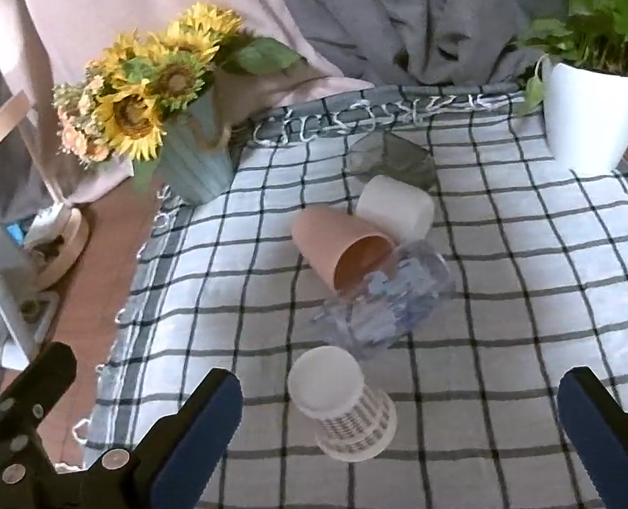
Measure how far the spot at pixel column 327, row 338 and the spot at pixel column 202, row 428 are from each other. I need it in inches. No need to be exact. ~10 inches
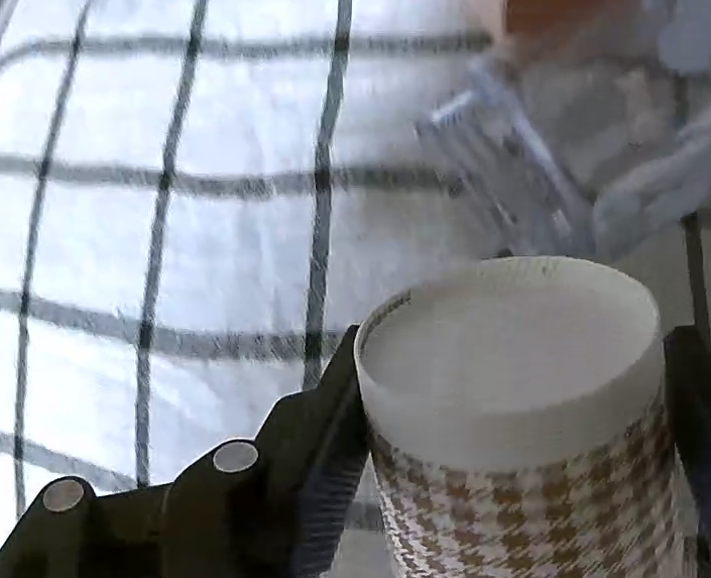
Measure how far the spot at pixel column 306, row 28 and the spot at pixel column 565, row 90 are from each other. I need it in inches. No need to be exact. ~5 inches
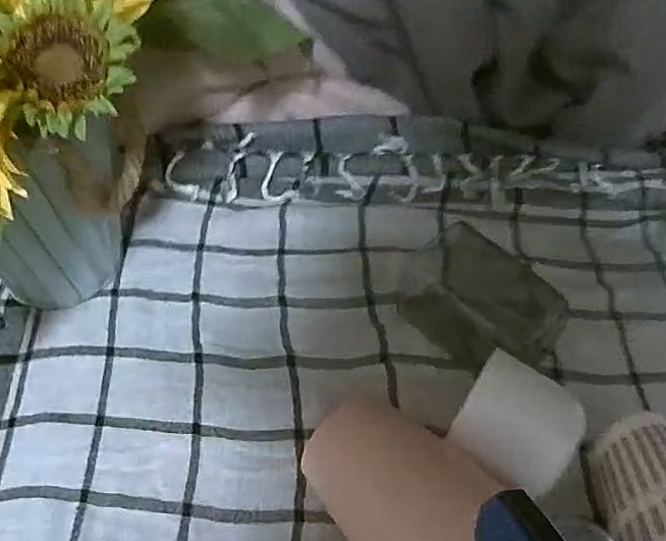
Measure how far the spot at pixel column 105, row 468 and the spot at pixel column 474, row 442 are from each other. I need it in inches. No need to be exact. ~8 inches
